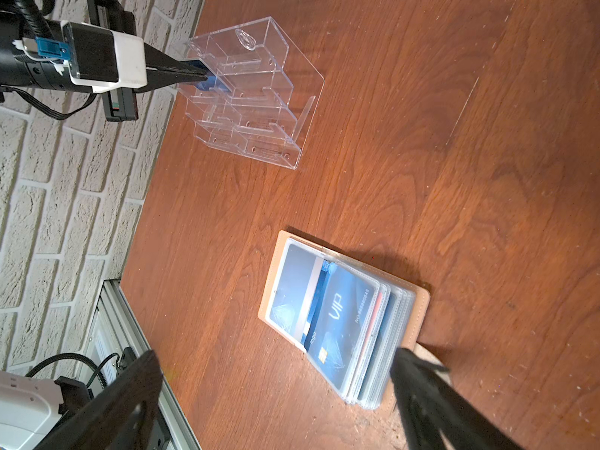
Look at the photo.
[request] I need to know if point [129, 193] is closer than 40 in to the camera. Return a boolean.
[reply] true
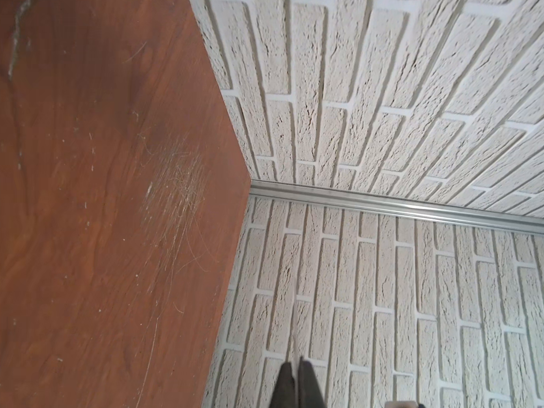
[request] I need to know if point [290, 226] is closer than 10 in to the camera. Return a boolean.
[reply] false
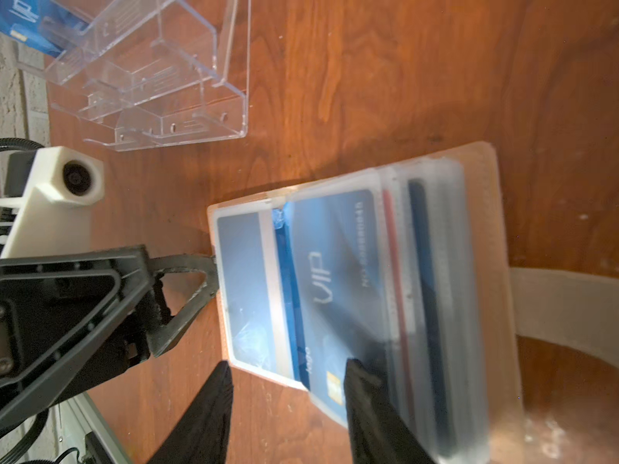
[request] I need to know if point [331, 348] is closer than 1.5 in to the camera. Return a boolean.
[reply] false
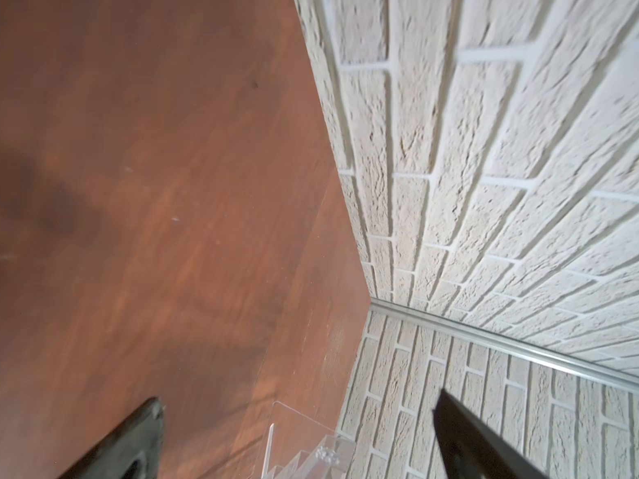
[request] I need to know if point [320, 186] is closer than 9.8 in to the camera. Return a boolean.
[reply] false
